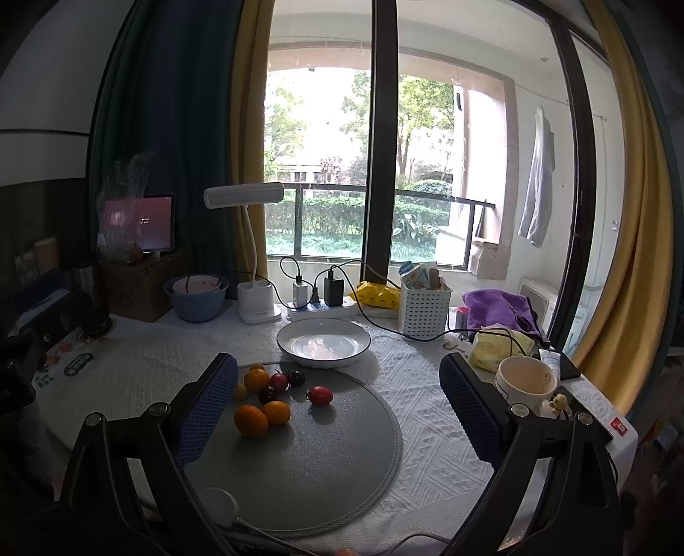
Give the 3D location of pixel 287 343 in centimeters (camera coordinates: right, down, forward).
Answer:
(-9.6, 12.2, 49.0)

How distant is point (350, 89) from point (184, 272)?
151.5 cm

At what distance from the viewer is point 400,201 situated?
2114mm

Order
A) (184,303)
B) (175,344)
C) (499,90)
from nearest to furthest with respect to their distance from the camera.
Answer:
(175,344), (184,303), (499,90)

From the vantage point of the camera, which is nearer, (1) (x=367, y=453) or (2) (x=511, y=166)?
(1) (x=367, y=453)

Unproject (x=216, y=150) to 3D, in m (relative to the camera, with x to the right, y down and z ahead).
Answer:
(-0.291, -0.309, 0.527)

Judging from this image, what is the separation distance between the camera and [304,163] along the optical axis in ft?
5.28

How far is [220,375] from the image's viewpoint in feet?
0.30

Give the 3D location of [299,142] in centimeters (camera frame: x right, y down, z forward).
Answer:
(-25.0, -88.2, 151.8)

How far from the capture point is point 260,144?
0.53m

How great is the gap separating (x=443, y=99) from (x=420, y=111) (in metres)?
0.28

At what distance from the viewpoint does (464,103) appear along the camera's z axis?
176.4 cm

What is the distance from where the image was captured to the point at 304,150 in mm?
1542

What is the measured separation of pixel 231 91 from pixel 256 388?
61.9 cm

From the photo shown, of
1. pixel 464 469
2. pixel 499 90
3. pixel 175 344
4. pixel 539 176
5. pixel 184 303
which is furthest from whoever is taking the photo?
pixel 499 90

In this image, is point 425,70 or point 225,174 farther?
point 425,70

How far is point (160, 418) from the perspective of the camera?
0.200 ft

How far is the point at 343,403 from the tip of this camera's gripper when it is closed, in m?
0.27

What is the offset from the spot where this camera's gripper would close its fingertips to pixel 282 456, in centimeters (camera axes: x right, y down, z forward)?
(-6.6, 17.0, 12.4)

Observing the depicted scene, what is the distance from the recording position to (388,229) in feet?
2.28

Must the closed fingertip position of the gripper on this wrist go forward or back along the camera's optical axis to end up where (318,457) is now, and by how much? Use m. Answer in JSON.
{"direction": "forward", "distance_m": 0.127}

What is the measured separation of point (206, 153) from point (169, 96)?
25.0 cm

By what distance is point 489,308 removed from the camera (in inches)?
21.54

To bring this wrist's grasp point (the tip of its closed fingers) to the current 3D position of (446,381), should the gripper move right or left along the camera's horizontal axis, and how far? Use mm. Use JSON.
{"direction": "right", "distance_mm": 46}

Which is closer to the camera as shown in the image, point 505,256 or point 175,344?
point 175,344

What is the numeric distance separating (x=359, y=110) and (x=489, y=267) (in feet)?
5.45

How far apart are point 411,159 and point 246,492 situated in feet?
7.51
